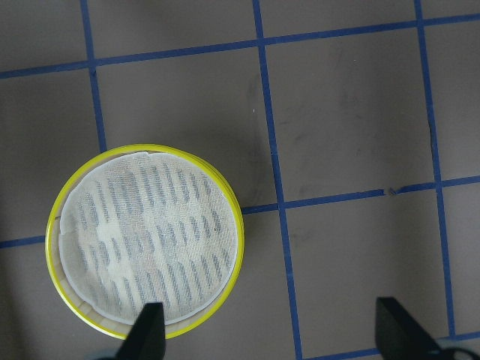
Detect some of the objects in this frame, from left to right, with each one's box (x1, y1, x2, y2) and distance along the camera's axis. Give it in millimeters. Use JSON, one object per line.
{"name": "yellow round bowl", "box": [46, 144, 244, 339], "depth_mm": 394}
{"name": "white striped cloth", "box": [59, 152, 237, 324], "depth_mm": 418}

